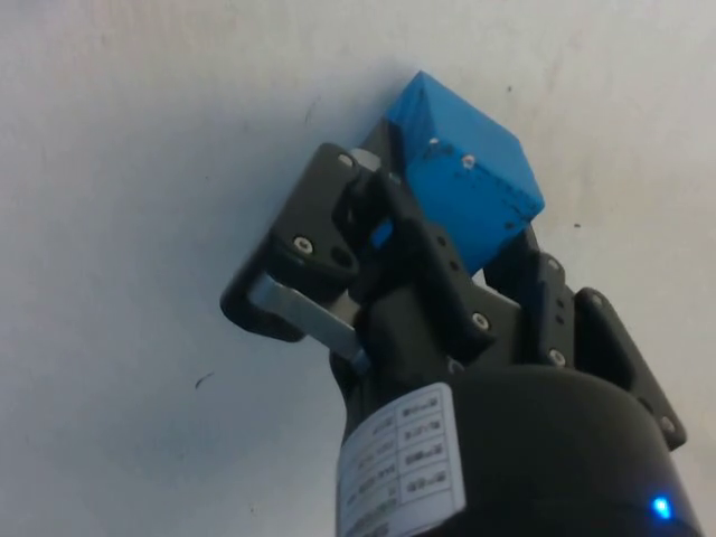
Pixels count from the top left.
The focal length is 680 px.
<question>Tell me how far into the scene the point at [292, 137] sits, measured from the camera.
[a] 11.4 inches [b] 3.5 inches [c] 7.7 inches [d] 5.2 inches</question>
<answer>a</answer>
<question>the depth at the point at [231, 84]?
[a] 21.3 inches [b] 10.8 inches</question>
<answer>b</answer>
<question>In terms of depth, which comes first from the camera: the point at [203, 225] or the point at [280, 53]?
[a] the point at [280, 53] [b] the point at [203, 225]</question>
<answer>a</answer>
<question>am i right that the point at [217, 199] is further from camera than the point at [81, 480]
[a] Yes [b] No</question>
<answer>b</answer>
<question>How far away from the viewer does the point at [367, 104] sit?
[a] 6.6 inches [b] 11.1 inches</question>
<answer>b</answer>
